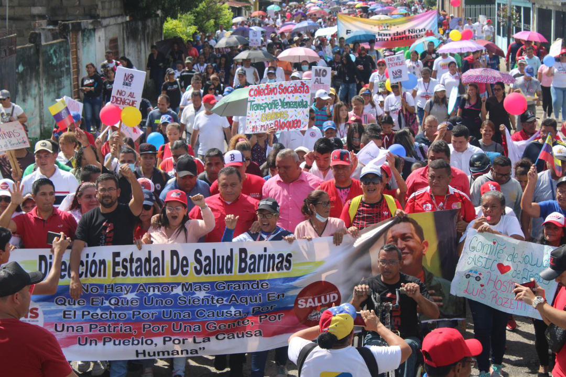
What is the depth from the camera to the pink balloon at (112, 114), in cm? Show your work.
Opposite edges: (110, 103), (110, 126)
True span across the view: about 30.9 cm
Span in the image = 126 - 103 = 23 px
Focal length: about 830 px
Depth = focal length * true span / span in the image = 830 * 30.9 / 23 = 1115.1 cm
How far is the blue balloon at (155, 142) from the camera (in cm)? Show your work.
Opposite edges: (148, 134), (163, 144)
True span across the view: about 25.3 cm
Span in the image = sqrt((163 - 148)^2 + (144 - 134)^2) = 18 px
Depth = focal length * true span / span in the image = 830 * 25.3 / 18 = 1166.6 cm
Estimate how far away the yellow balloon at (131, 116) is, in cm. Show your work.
Opposite edges: (131, 106), (131, 127)
True span across the view: about 28.7 cm
Span in the image = 127 - 106 = 21 px
Depth = focal length * true span / span in the image = 830 * 28.7 / 21 = 1134.3 cm
